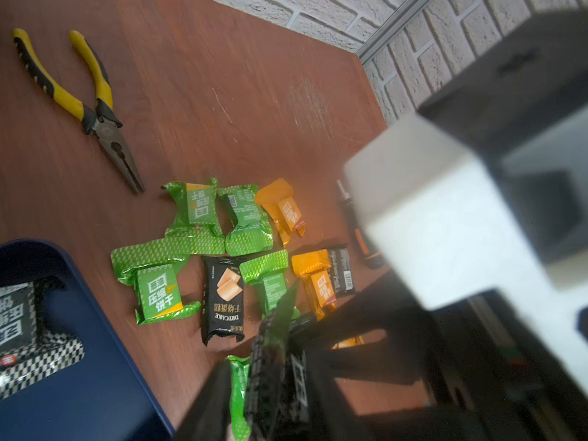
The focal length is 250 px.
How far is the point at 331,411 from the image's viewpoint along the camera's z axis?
0.207 ft

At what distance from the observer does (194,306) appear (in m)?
0.23

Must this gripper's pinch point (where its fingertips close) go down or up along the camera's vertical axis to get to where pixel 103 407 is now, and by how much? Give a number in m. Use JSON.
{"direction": "down", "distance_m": 0.084}

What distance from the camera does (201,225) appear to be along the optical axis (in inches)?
10.07

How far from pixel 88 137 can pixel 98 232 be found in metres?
0.09

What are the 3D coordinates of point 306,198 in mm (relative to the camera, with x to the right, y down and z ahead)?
(18, -31, 391)

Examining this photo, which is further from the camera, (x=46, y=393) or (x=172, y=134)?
(x=172, y=134)

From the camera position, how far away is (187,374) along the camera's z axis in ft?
0.73

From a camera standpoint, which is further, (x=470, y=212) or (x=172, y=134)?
(x=172, y=134)

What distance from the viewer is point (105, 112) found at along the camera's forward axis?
227mm

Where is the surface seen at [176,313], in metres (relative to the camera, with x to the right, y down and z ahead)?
(-0.108, 0.080, 0.216)

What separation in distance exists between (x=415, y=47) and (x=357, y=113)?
0.757ft

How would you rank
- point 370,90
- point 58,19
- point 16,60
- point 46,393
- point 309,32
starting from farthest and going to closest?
1. point 370,90
2. point 309,32
3. point 58,19
4. point 16,60
5. point 46,393

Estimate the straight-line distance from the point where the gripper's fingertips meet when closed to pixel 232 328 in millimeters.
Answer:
166

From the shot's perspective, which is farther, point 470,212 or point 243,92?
point 243,92

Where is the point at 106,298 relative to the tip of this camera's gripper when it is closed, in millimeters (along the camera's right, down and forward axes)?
(-152, 10, 103)

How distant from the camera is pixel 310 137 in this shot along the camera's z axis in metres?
0.45

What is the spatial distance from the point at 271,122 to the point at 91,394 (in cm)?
36.8

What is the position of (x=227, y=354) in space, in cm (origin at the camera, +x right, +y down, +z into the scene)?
(-7.0, 13.0, 24.9)

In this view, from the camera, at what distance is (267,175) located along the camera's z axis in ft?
1.17

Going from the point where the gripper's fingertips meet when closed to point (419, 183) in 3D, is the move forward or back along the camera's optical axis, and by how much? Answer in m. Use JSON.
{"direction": "back", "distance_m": 0.039}

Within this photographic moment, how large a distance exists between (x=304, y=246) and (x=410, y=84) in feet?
1.78

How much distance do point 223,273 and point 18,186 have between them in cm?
18.5

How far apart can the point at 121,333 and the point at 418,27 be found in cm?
80.9

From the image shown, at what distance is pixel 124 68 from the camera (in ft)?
0.88

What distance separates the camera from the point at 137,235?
226 millimetres

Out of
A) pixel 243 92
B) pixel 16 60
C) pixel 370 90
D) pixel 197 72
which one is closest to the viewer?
pixel 16 60
